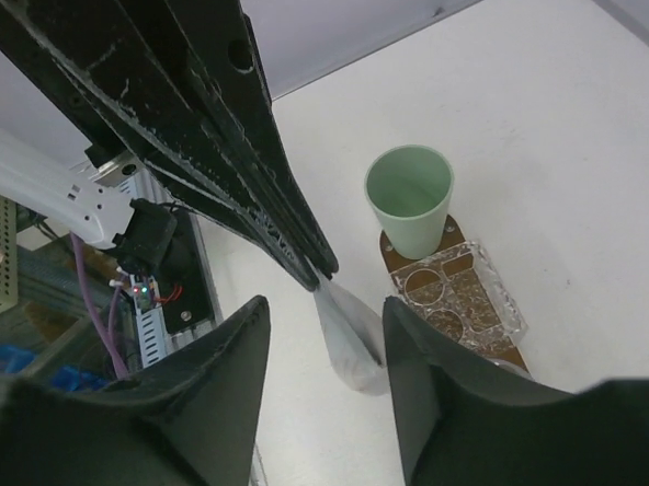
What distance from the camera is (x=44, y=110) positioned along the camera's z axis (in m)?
0.699

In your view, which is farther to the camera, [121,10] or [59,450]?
[121,10]

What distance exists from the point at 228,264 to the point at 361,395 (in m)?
0.266

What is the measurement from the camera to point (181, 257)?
1.960 feet

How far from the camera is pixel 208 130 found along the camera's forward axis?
13.1 centimetres

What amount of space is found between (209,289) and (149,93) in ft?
1.662

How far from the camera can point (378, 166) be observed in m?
0.445

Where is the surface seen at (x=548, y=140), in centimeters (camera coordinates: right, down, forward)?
(30.4, -13.9, 57.3)

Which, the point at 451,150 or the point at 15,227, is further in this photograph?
the point at 15,227

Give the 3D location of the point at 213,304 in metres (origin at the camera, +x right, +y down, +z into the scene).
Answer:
(-0.154, 0.086, 0.589)

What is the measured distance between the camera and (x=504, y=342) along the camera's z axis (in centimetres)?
41.8

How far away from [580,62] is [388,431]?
58.0 cm

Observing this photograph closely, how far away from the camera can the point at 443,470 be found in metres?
0.073

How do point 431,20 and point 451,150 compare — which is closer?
point 451,150

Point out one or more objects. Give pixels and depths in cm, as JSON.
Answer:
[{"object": "small white toothpaste tube", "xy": [345, 336], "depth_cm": 16.9}]

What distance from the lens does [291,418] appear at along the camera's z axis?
0.498 m

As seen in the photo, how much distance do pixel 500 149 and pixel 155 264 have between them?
1.585ft

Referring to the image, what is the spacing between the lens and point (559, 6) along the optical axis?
0.674 metres
